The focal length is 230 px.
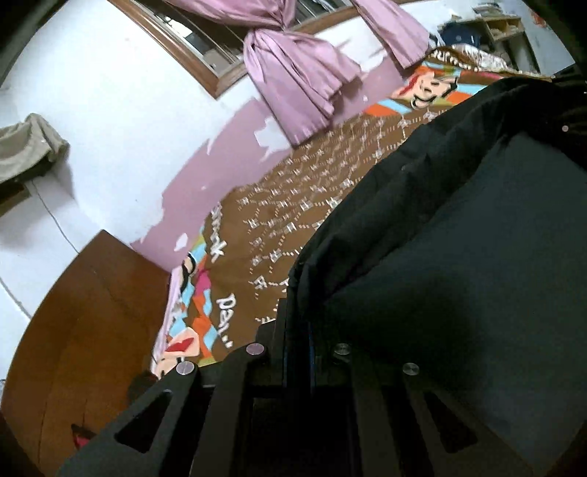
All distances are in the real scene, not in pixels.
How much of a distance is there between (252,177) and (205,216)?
30.3 cm

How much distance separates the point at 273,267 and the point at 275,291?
0.199 feet

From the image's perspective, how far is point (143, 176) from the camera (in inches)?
34.11

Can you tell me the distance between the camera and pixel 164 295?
95.9cm

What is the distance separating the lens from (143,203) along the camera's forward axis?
0.927 meters

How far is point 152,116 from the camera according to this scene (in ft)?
2.441

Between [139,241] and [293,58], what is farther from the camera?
[139,241]

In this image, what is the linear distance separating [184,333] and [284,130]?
884mm

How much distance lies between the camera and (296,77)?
0.727 metres

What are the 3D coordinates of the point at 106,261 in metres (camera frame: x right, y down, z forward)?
(-0.858, 0.064, 0.761)

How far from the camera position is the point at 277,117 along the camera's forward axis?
2.825ft

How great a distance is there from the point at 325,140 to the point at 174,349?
892 mm

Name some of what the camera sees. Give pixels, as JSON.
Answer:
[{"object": "large black garment", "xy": [459, 239]}, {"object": "wooden headboard", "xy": [73, 330]}]

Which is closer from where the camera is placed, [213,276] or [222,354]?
[222,354]

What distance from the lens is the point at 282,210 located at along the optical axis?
0.618 m

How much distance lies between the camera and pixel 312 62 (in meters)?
0.715

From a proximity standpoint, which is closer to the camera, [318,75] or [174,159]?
[318,75]

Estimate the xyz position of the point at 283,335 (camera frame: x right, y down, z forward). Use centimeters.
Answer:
(-0.5, 3.8, 9.3)
